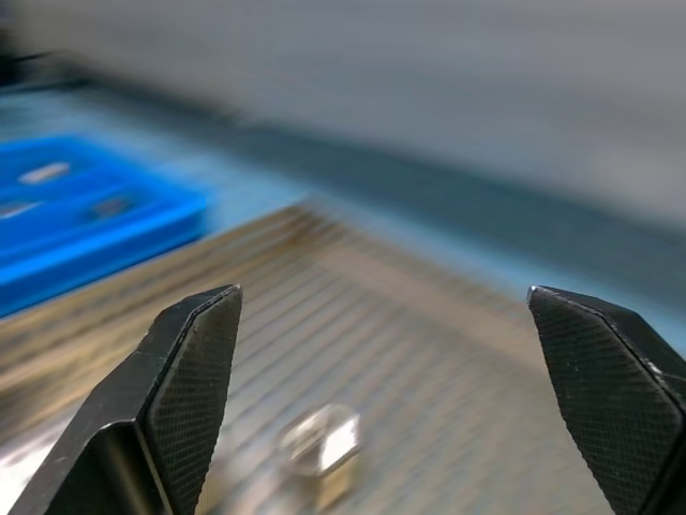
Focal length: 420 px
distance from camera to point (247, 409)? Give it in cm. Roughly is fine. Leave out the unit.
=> 25
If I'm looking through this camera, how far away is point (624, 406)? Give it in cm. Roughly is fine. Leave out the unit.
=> 7
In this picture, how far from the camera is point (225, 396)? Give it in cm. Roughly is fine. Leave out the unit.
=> 9
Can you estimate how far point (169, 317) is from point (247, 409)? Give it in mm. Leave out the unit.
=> 185
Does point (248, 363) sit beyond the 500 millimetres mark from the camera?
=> no
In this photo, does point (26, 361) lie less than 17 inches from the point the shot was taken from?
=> yes
